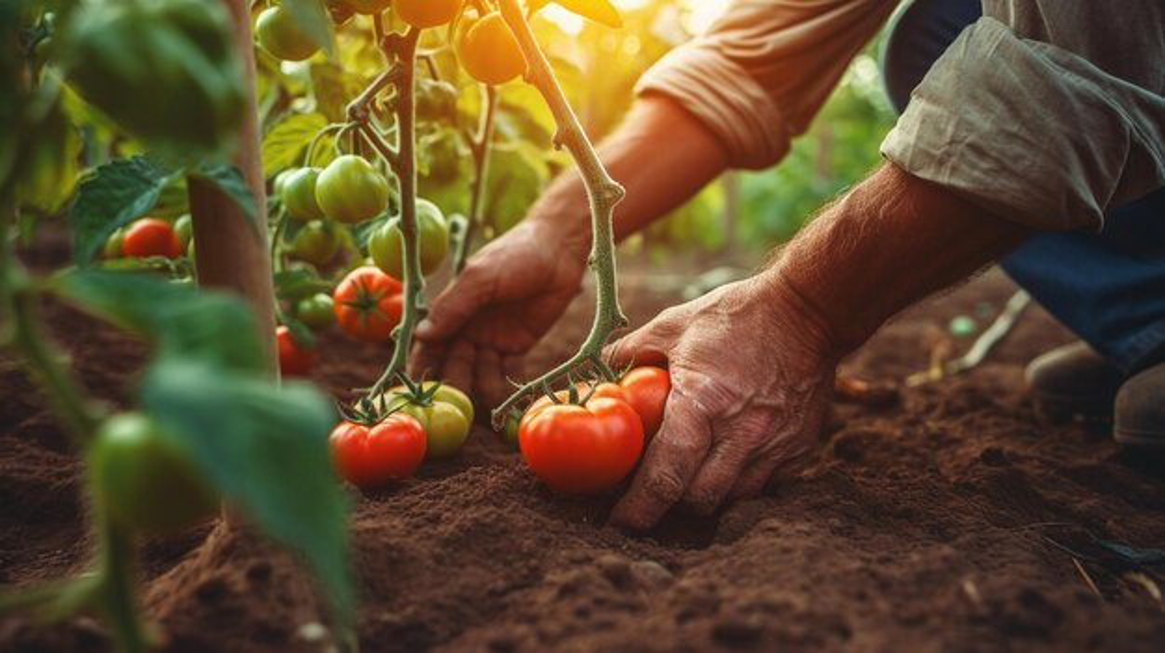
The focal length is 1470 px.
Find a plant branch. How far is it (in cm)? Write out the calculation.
Position in the image: (406, 199)
Edges: (402, 371), (414, 28)
Span in the image = √((414 − 402)² + (371 − 28)²) = 343 px
True span ≈ 20.9 cm
Distance from the camera = focal length × true span ÷ span in the image = 1470 × 20.9 ÷ 343 = 89.6 cm
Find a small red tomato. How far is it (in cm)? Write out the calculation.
Position in the image: (581, 443)
Edges: (518, 443), (642, 441)
Span in the image = √((642 − 518)² + (443 − 441)²) = 124 px
True span ≈ 6.8 cm
Distance from the camera = focal length × true span ÷ span in the image = 1470 × 6.8 ÷ 124 = 80.6 cm
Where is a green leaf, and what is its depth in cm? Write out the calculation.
Position in the image: (261, 456)
Edges: (175, 358), (352, 609)
Span in the image = √((352 − 175)² + (609 − 358)²) = 307 px
True span ≈ 10.8 cm
Distance from the camera = focal length × true span ÷ span in the image = 1470 × 10.8 ÷ 307 = 51.7 cm
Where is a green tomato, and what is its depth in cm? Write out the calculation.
Position in the image: (146, 477)
Edges: (97, 432), (198, 521)
Span in the image = √((198 − 97)² + (521 − 432)²) = 135 px
True span ≈ 5.0 cm
Distance from the camera = focal length × true span ÷ span in the image = 1470 × 5.0 ÷ 135 = 54.4 cm
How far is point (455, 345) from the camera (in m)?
1.042
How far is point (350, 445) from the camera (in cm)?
82.0
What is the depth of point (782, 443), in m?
0.848
